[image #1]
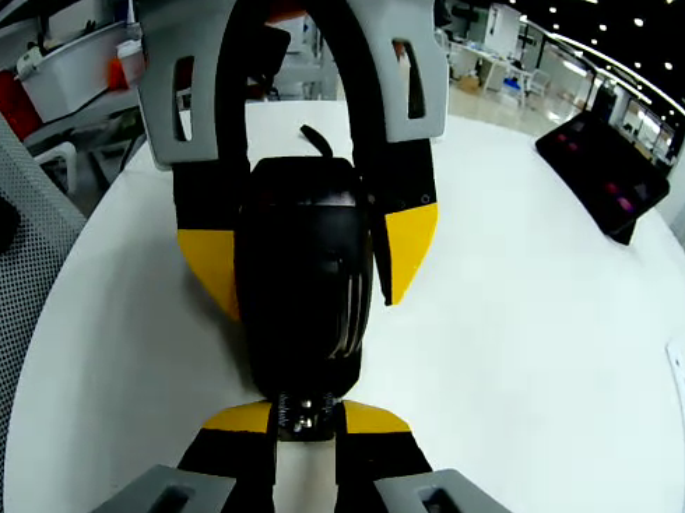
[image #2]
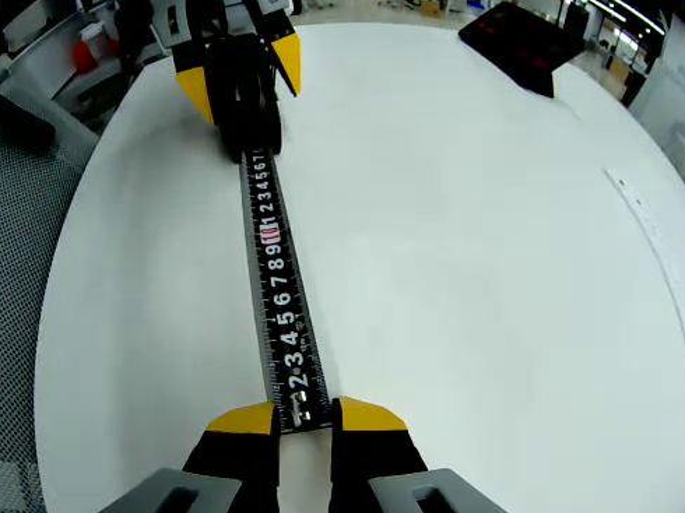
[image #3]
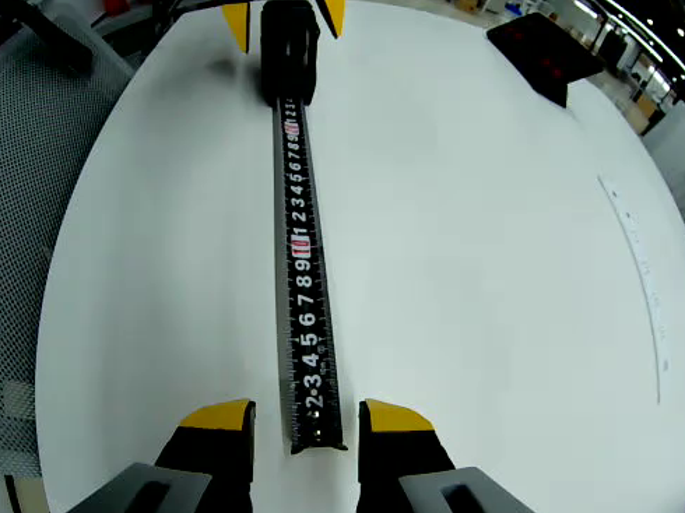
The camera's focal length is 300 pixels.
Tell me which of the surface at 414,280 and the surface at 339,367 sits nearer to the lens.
surface at 339,367

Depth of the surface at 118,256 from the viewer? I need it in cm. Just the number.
15.2

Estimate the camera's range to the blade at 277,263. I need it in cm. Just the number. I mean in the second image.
15.2

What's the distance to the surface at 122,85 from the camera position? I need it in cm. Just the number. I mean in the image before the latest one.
83.2

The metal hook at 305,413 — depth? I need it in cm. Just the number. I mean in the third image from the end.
11.2

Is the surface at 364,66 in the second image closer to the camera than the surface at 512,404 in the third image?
nope

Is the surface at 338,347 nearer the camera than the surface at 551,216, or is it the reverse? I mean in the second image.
surface at 338,347

